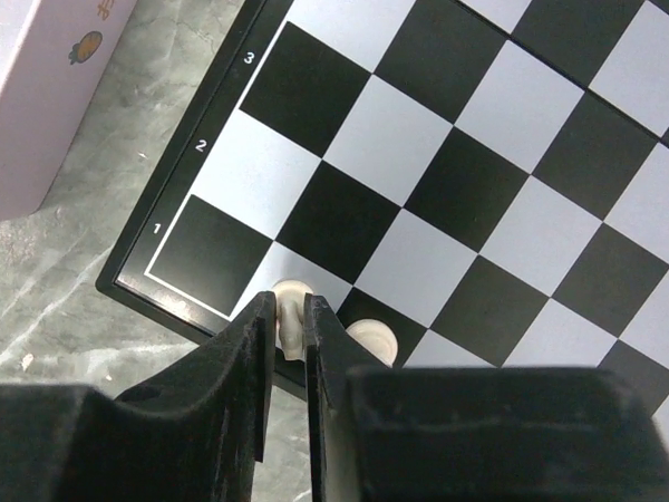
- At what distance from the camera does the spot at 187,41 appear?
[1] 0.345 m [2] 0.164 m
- 2
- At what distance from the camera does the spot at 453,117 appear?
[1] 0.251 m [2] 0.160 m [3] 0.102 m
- 2
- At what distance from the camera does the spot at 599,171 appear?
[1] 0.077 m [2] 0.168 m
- 2
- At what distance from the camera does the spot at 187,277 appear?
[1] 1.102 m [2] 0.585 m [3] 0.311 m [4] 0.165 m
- 4
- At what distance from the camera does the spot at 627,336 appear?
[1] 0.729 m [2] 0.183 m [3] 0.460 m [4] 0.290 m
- 2
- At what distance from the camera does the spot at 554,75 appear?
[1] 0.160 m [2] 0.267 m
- 1
